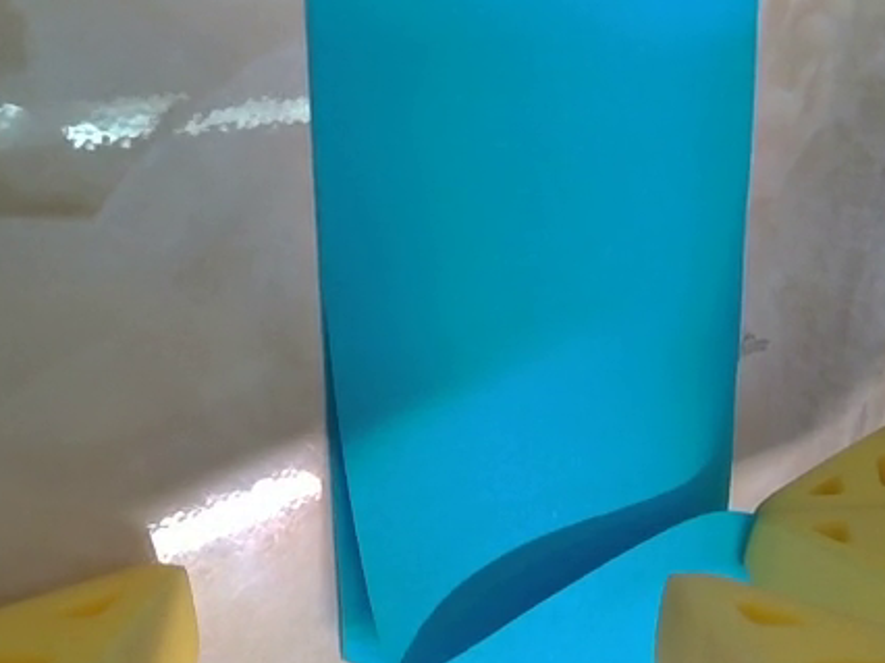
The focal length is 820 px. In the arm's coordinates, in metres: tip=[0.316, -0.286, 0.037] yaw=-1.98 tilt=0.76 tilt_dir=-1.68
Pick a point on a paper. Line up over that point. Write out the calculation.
Paper: pixel (532, 84)
Going straight down, the gripper lands at: (316, 534)
Gap right in the image ≈ 0.037 m
Gap up in the image ≈ 0.060 m
Image right, in the arm's axes = (cos(yaw), sin(yaw)) = (cos(-1.98), sin(-1.98)) = (-0.398, -0.917)
Image up, in the arm's axes = (-sin(yaw), cos(yaw)) = (0.917, -0.398)
Move = gap right × image right + gap up × image up = 0.037 × (-0.398, -0.917) + 0.060 × (0.917, -0.398) = (0.040, -0.058) m
New position = tip + move = (0.316, -0.286) + (0.040, -0.058) = (0.356, -0.344) m
Distance to move = √(0.040² + (-0.058)²) = 0.070 m
Already lined up (within 0.02 m)? 0.070 ≥ 0.02, so no
